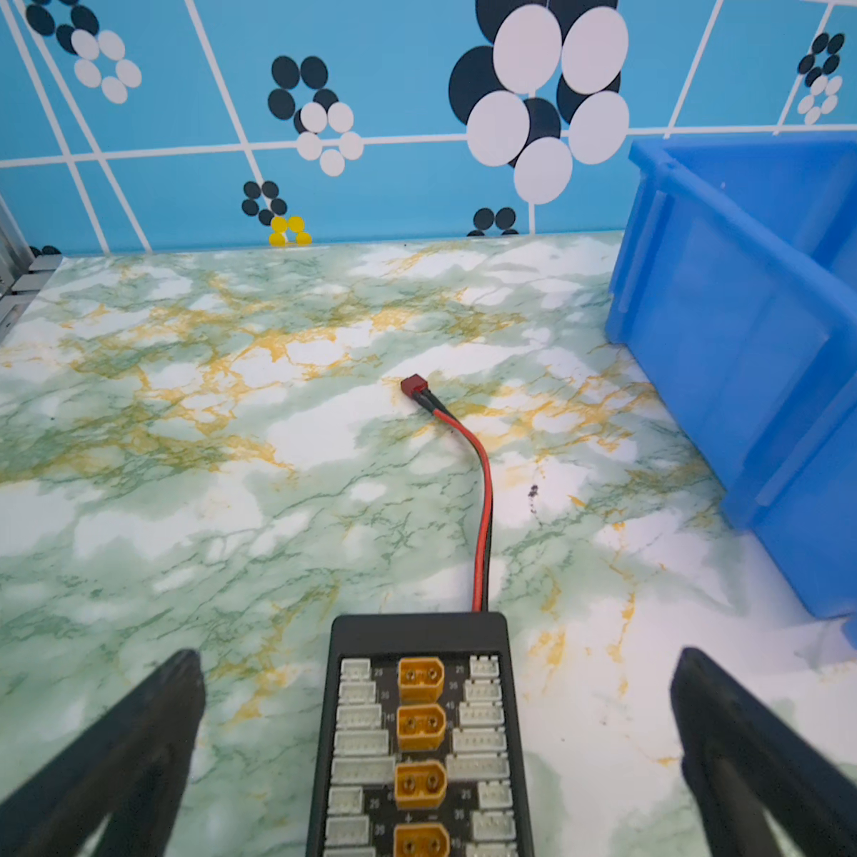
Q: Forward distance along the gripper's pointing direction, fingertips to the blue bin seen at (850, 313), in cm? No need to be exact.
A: 10 cm
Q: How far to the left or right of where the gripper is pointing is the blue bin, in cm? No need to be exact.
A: Right: 15 cm
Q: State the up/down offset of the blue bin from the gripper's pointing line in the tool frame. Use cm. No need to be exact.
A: Up: 4 cm
